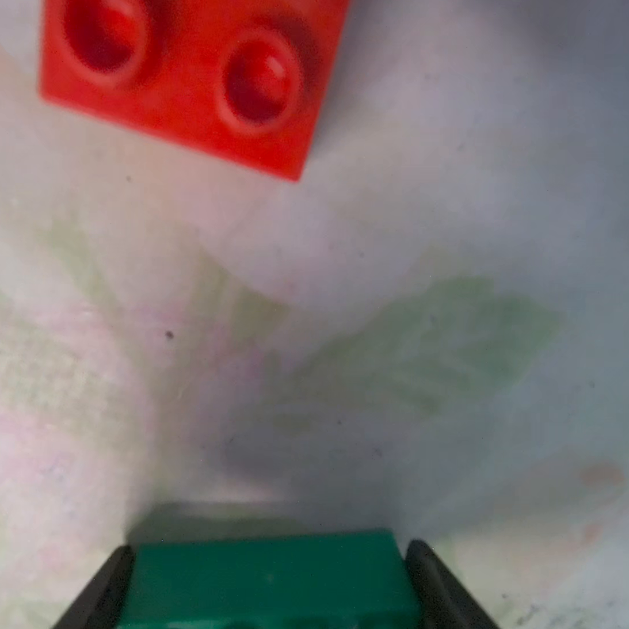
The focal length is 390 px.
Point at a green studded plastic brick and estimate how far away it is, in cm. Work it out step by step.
Location: (298, 602)
Endpoints: (125, 601), (416, 601)
Size in pixels = 416 - 125 = 291 px
Physical size ≈ 6.1 cm
Distance = focal length * physical size / size in pixels = 390 * 6.1 / 291 = 8.2 cm
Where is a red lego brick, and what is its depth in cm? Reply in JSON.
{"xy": [244, 58], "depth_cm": 4.4}
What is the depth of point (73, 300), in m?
0.07
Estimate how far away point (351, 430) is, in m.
0.09
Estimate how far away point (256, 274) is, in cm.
7.3
